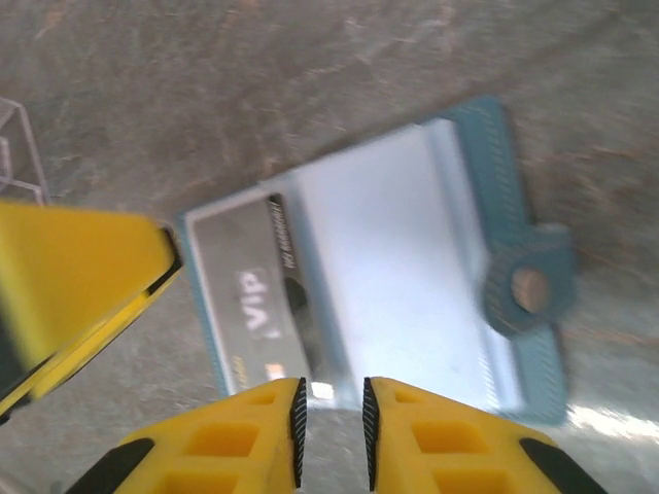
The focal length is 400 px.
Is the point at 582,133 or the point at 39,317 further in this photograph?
the point at 582,133

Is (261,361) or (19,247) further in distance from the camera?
(261,361)

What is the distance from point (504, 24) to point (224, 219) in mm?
129

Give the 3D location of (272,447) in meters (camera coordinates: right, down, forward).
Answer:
(-0.009, 0.031, 0.061)

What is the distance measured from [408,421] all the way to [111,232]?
0.078 meters

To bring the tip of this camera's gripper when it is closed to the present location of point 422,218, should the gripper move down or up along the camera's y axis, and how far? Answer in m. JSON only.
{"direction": "up", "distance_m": 0.044}

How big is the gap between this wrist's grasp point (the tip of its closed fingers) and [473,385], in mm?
65

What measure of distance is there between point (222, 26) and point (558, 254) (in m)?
0.163

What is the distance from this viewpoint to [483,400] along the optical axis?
0.442ft

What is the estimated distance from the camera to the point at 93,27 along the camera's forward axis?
0.744 feet

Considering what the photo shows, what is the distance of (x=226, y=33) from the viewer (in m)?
0.177

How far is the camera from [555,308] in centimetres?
11.9

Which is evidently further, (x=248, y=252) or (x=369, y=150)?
(x=248, y=252)

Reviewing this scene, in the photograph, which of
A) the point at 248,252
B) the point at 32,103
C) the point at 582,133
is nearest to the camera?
the point at 582,133

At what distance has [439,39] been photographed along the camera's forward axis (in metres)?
0.130

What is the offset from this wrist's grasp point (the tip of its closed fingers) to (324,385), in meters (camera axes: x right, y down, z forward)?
(-0.004, 0.024, 0.074)

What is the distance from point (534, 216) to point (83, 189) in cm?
26.3

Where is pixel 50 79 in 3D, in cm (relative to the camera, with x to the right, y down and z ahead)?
(-18.4, -10.6, 25.9)

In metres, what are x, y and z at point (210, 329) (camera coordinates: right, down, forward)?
(-0.063, 0.044, 0.206)

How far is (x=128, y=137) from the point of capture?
225 mm

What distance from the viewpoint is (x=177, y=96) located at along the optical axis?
19.9 cm

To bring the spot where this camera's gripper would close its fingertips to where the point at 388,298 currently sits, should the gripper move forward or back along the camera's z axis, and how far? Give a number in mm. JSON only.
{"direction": "forward", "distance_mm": 53}

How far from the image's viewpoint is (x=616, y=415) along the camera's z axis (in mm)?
121

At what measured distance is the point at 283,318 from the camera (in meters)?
0.171

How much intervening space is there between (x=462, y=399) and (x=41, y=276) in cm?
12.8

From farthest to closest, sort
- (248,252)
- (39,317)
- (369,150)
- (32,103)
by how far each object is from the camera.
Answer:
(32,103) → (248,252) → (369,150) → (39,317)

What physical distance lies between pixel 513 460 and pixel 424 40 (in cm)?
12.4
